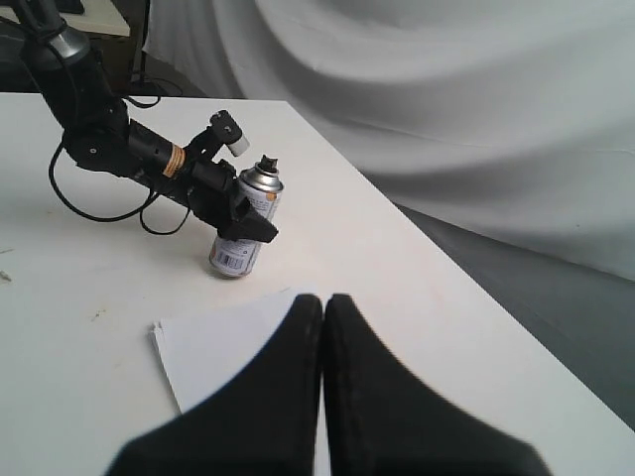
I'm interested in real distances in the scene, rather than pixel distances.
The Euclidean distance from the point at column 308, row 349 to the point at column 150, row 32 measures 100.7 inches.
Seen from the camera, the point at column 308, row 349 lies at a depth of 3.5 inches.
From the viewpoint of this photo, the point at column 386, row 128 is 49.5 inches away.
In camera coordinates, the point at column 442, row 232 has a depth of 46.1 inches.
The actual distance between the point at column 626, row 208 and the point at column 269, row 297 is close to 24.9 inches.
